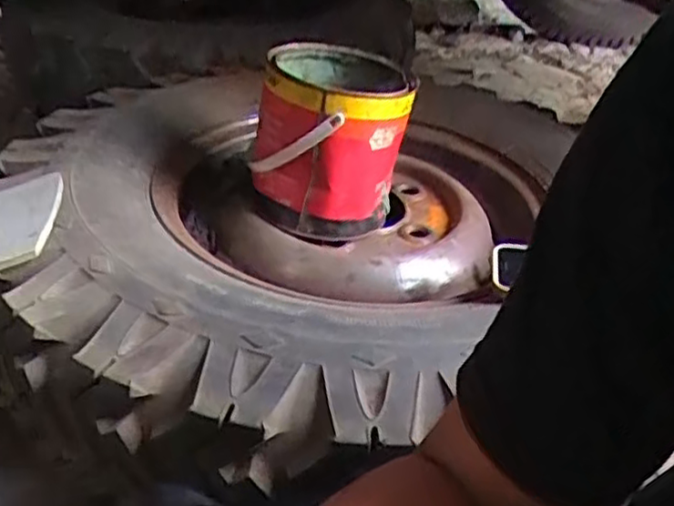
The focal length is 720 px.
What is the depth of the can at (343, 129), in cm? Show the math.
Endpoints: (346, 46), (308, 236)
Physical size ≈ 20.5 cm
Apparent size = √((346 − 308)² + (236 − 46)²) = 194 px
Depth = focal length × physical size / apparent size = 720 × 20.5 / 194 = 76.1 cm
